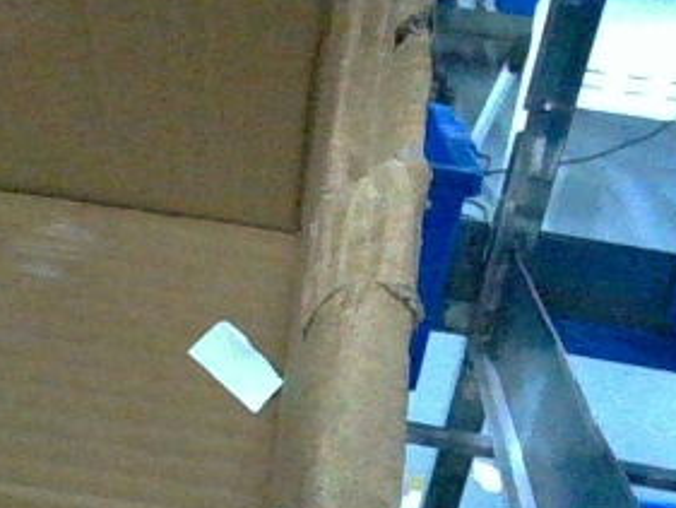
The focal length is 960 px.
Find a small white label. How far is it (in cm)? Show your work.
Pixel: (236, 367)
Opposite edges: (205, 334), (270, 399)
Size in the image = √((270 - 205)² + (399 - 334)²) = 92 px
Real size ≈ 2.9 cm
Depth = focal length · real size / size in the image = 960 · 2.9 / 92 = 30.3 cm
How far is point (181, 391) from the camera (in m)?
0.291
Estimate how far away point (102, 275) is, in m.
0.312
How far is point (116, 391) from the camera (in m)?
0.291
